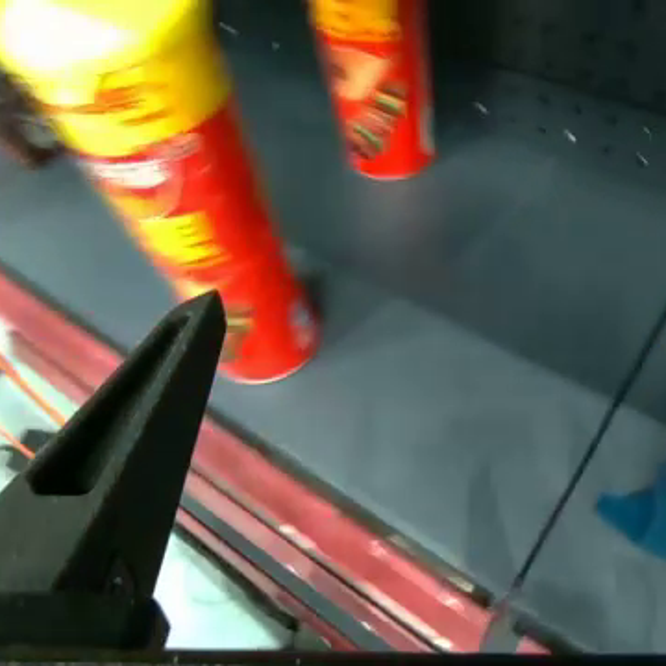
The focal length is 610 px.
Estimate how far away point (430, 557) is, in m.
0.295
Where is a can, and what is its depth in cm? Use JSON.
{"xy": [372, 30], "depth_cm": 35.6}
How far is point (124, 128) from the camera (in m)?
0.209
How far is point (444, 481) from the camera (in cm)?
31.4
